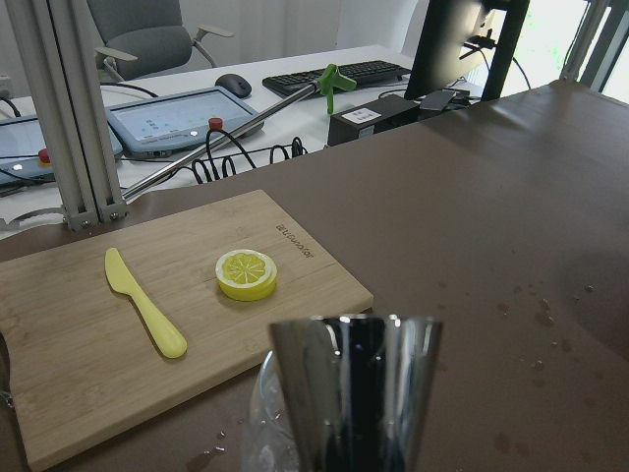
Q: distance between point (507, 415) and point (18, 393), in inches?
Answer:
Roughly 16.3 inches.
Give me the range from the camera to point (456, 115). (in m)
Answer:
0.943 metres from the camera.
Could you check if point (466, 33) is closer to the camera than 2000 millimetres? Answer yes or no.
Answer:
Yes.
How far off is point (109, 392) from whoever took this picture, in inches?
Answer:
The camera is 14.7 inches from point (109, 392).
